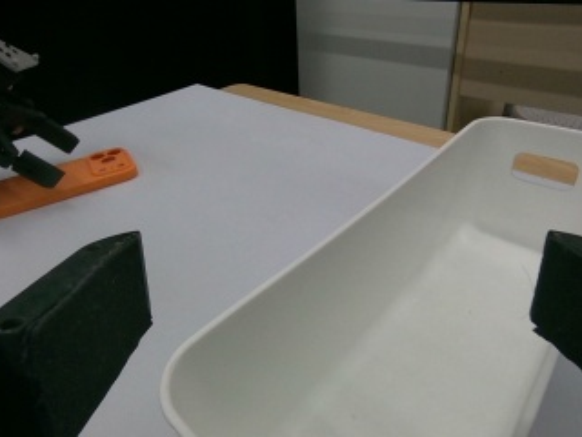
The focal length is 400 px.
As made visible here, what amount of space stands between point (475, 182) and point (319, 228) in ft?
0.427

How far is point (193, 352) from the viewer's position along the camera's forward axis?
0.447ft

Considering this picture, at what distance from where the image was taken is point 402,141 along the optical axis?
0.476m

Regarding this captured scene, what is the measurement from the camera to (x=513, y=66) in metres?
1.270

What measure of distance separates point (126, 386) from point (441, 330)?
190 millimetres

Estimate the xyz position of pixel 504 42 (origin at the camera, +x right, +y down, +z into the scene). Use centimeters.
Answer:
(69.6, -57.2, 125.6)

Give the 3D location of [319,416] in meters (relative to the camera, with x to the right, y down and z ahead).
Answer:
(0.015, 0.102, 0.203)

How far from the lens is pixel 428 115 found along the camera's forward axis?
1.538 meters

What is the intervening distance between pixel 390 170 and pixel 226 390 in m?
0.316

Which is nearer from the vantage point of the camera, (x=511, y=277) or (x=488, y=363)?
(x=488, y=363)

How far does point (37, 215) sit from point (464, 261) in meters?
0.400

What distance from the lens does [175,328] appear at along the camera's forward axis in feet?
0.867

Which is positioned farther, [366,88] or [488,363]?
[366,88]

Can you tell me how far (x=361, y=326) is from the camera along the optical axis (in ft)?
0.761

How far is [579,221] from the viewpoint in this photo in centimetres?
26.2

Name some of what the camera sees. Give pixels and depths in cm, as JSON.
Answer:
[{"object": "tray", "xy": [373, 219], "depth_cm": 20.1}]

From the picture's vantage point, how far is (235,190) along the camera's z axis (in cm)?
41.0

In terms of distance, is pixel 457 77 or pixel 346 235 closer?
pixel 346 235
